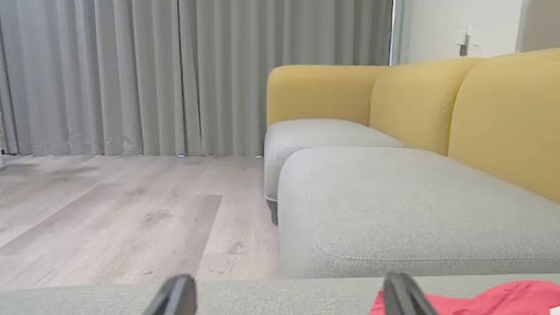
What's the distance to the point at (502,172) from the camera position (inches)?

Approximately 52.9 in.

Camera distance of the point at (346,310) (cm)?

Approximately 41.5 cm.

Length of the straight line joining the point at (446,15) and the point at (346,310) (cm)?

Approximately 263.1 cm.

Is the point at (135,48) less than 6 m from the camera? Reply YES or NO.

YES.

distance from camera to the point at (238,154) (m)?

Approximately 3.900 m.

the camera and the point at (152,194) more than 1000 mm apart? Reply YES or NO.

YES.

